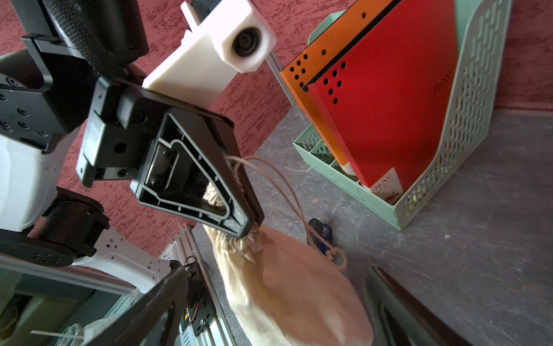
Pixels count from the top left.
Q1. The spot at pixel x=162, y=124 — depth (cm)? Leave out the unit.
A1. 11.8

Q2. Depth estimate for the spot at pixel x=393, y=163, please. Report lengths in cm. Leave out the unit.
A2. 35.4

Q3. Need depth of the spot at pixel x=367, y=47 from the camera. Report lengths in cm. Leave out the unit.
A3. 25.6

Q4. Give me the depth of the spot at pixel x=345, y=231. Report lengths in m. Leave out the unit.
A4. 0.442

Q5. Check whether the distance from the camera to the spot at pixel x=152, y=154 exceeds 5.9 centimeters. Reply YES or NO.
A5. YES

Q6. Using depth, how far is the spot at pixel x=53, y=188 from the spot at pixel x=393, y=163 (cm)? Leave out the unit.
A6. 54.3

